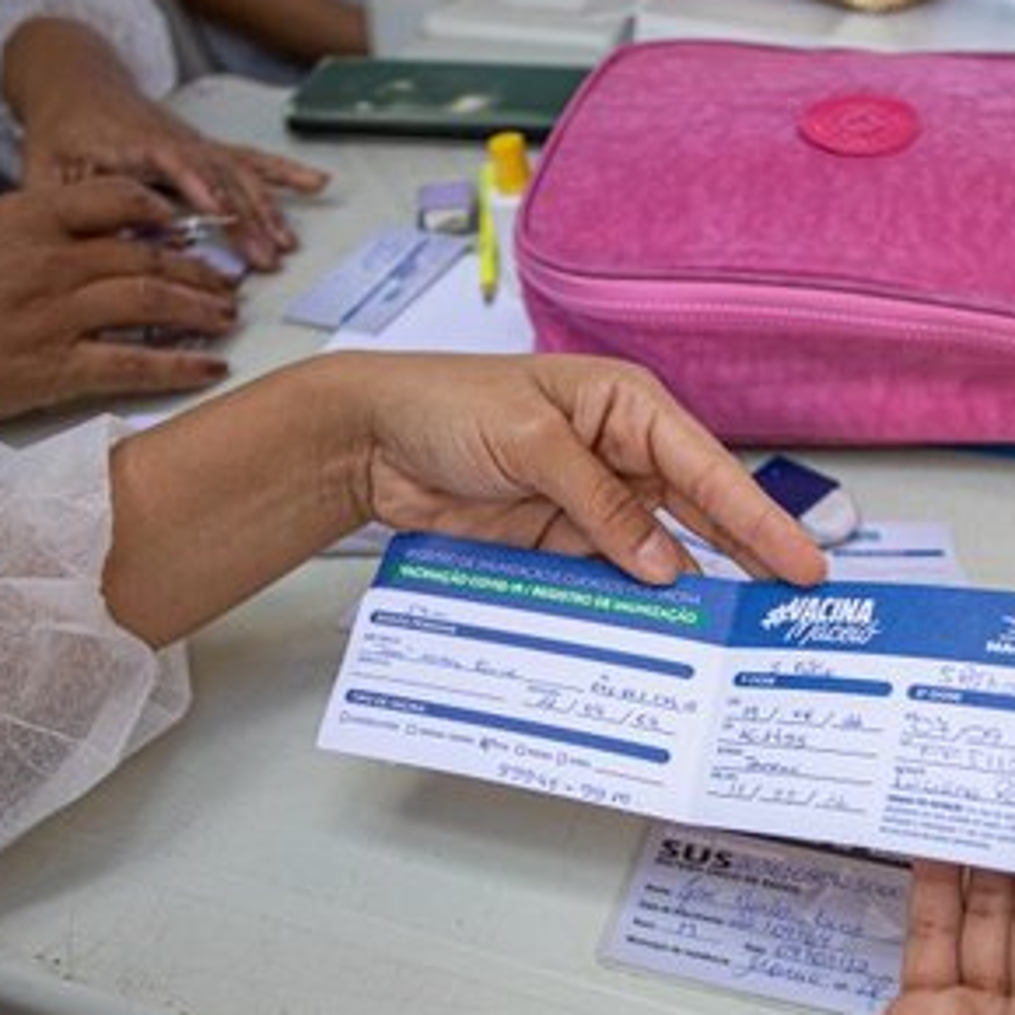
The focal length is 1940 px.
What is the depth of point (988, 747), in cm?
47.0
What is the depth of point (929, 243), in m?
0.586
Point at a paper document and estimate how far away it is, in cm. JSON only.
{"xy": [754, 698], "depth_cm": 49.2}
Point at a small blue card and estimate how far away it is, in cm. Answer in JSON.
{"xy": [376, 281], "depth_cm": 71.5}
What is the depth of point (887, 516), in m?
0.609
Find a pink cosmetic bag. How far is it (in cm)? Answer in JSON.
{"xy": [873, 239], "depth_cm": 58.8}
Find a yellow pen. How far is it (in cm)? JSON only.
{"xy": [488, 236], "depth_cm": 71.0}
